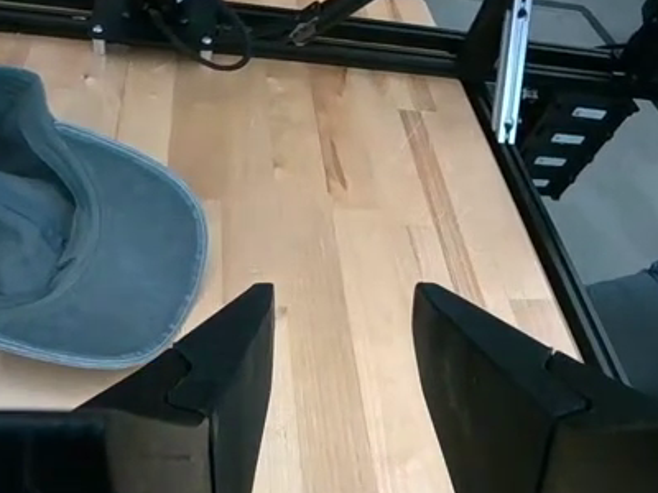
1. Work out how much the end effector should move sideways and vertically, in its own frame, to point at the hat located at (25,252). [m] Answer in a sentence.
The alignment correction needed for the hat located at (25,252) in gripper coordinates is 0.197 meters to the left and 0.091 meters down.
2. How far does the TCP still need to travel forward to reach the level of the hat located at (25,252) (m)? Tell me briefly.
About 0.237 meters along the axis.
